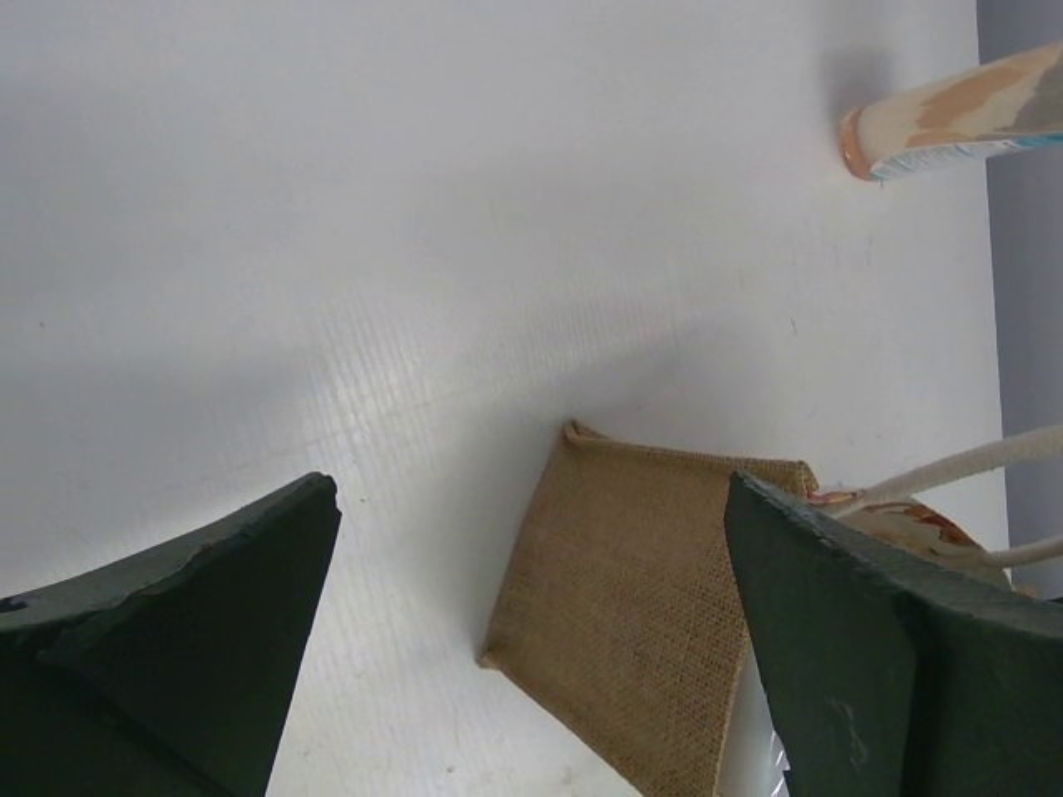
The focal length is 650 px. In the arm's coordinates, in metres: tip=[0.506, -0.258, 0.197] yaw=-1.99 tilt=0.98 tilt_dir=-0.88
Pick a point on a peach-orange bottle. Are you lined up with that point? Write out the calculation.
Peach-orange bottle: at (999, 108)
Where the gripper would land if it went straight down: (330, 433)
Offset right in the image ~ 0.365 m
Offset up in the image ~ 0.186 m
Image right, in the arm's axes = (cos(yaw), sin(yaw)) = (cos(-1.99), sin(-1.99)) = (-0.407, -0.913)
Image up, in the arm's axes = (-sin(yaw), cos(yaw)) = (0.913, -0.407)
Move = offset right * image right + offset up * image up = 0.365 * (-0.407, -0.913) + 0.186 * (0.913, -0.407) = (0.021, -0.409) m
New position = tip + move = (0.506, -0.258) + (0.021, -0.409) = (0.527, -0.667) m
Distance to move = sqrt(0.021**2 + (-0.409)**2) = 0.410 m
Lined up (within 0.02 m)? 0.410 >= 0.02, so no
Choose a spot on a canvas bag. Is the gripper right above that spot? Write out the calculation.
Canvas bag: at (618, 626)
Where the gripper would land if it went straight down: (330, 433)
Offset right in the image ~ 0.096 m
Offset up in the image ~ -0.080 m
Image right, in the arm's axes = (cos(yaw), sin(yaw)) = (cos(-1.99), sin(-1.99)) = (-0.407, -0.913)
Image up, in the arm's axes = (-sin(yaw), cos(yaw)) = (0.913, -0.407)
Move = offset right * image right + offset up * image up = 0.096 * (-0.407, -0.913) + (-0.080) * (0.913, -0.407) = (-0.112, -0.055) m
New position = tip + move = (0.506, -0.258) + (-0.112, -0.055) = (0.394, -0.313) m
Distance to move = sqrt((-0.112)**2 + (-0.055)**2) = 0.125 m
Lined up (within 0.02 m)? 0.125 >= 0.02, so no
